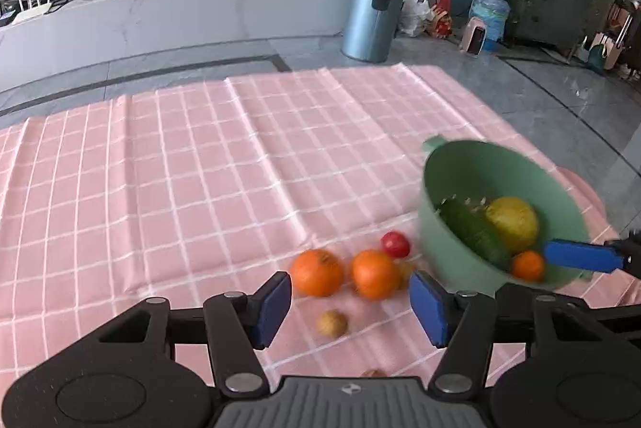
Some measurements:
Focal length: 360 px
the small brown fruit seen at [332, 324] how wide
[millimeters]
About 26 millimetres
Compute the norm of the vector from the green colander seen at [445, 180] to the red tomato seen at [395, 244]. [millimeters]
About 104 millimetres
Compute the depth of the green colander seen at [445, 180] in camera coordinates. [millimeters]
About 391 millimetres
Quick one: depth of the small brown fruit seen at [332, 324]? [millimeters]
About 267 millimetres
